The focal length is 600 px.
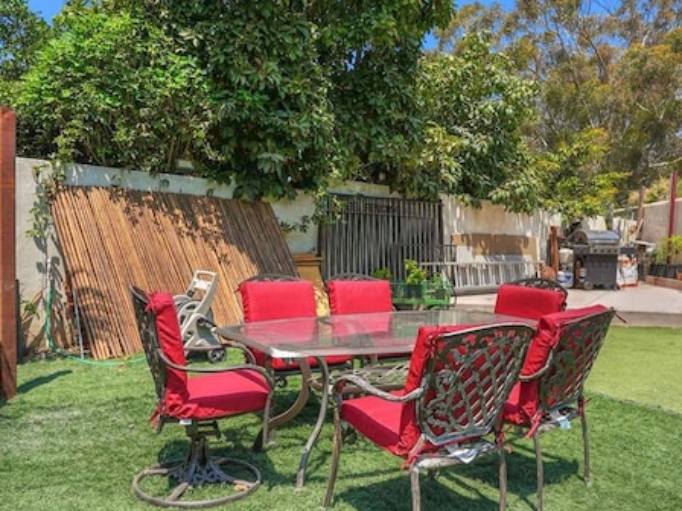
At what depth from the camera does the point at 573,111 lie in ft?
68.1

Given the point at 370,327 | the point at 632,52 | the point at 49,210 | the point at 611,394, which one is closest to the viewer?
the point at 370,327

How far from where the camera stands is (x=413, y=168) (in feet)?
29.8

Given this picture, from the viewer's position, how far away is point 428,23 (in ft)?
28.2

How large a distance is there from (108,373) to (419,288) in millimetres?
4054

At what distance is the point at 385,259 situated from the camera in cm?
913

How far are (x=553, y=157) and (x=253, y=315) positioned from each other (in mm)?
11361

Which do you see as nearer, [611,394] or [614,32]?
[611,394]

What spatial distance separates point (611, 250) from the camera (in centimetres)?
1130

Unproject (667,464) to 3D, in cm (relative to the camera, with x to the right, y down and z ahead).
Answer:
(186, 119, 336)

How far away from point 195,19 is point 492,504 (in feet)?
20.7

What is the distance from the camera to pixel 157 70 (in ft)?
21.2

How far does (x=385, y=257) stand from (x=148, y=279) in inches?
157

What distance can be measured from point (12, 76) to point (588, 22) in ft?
68.1

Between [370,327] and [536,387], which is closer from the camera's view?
[536,387]

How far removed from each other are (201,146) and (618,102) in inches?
700

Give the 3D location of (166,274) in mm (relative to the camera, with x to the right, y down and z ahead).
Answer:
(-1817, 195, 6319)

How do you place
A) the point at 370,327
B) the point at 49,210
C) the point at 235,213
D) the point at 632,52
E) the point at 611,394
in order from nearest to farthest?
the point at 370,327
the point at 611,394
the point at 49,210
the point at 235,213
the point at 632,52

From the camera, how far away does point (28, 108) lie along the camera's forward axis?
6.21m

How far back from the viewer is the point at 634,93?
20.2 m

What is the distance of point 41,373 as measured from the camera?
510 cm

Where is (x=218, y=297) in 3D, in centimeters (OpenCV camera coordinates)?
(-135, 46, 667)
